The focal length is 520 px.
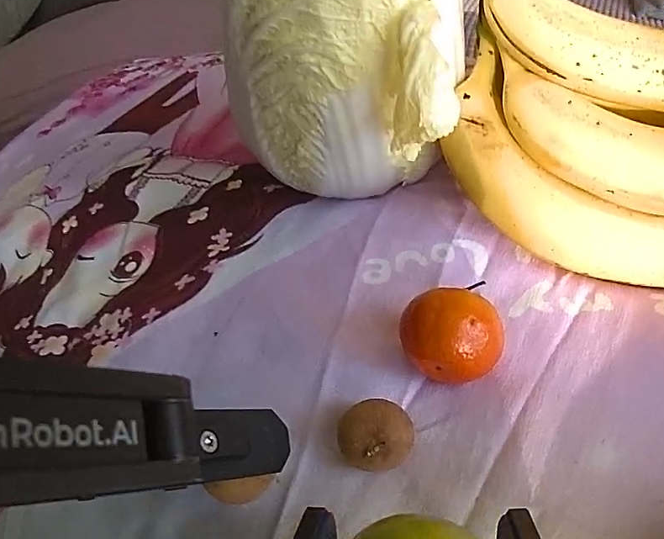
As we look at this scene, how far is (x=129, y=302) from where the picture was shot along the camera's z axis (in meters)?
0.264

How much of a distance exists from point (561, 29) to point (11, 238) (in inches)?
14.58

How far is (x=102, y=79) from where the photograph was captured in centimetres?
55.5

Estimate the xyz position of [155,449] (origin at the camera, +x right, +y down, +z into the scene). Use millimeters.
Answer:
(-29, 28, 77)

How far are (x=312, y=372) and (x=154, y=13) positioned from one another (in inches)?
36.67

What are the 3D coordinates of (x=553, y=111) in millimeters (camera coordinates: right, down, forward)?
(86, -69, 192)

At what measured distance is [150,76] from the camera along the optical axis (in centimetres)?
50.7

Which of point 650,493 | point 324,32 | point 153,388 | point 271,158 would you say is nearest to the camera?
point 153,388

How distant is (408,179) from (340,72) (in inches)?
3.32

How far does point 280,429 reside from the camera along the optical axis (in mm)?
147

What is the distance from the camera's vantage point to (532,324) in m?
0.197

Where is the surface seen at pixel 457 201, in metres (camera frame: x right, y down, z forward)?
(0.061, -0.035, 0.252)

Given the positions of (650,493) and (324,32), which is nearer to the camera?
(650,493)

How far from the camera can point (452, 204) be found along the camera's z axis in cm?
25.1

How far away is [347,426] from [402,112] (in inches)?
4.53

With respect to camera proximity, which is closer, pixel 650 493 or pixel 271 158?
pixel 650 493

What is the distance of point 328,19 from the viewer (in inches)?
7.00

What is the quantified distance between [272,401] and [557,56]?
179 millimetres

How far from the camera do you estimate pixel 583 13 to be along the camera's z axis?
0.175 meters

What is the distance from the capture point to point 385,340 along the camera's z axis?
0.204m

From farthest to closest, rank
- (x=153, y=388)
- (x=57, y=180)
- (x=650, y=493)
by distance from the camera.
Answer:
1. (x=57, y=180)
2. (x=650, y=493)
3. (x=153, y=388)

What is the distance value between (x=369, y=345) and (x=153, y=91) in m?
0.393
